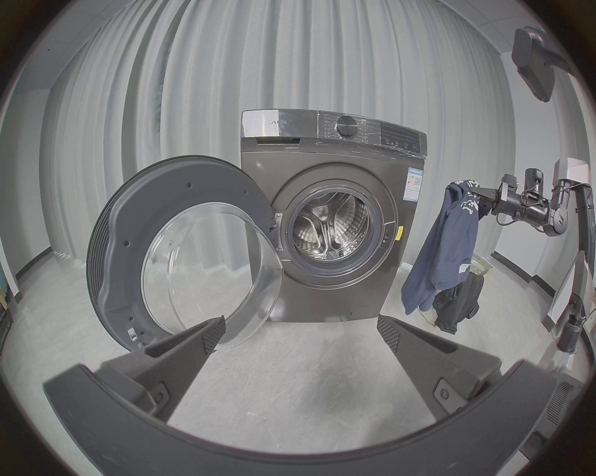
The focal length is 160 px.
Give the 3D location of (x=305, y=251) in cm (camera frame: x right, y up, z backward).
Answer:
(3.6, -6.4, -71.1)

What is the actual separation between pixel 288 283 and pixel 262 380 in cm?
40.1

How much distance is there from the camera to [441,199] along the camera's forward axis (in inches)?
37.88

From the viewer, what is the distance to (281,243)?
561mm

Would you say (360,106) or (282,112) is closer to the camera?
(282,112)

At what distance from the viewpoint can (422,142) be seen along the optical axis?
406mm

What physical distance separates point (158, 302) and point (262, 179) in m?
0.406

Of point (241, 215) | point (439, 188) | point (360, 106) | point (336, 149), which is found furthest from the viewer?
point (439, 188)

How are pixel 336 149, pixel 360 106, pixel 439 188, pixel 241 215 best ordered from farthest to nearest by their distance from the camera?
pixel 439 188 → pixel 360 106 → pixel 336 149 → pixel 241 215

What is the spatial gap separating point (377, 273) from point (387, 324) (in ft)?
1.982

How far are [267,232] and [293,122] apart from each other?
32.2 cm

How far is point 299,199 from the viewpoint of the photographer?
1.640 ft

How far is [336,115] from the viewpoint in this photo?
39.1 cm

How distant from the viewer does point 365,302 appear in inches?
27.02

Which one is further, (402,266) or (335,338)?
(402,266)

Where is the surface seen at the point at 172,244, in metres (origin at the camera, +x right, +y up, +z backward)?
(-0.206, -0.013, -0.225)

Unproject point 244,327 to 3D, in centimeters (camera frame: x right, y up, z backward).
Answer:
(-13.8, -23.5, -37.5)

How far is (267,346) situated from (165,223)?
654 millimetres

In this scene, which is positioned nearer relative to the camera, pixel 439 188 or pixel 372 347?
pixel 372 347

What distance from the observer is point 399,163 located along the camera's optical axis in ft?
1.443

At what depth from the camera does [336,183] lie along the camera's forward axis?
0.482 meters

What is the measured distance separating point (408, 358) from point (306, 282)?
0.580 metres

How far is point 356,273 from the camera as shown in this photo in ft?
2.017
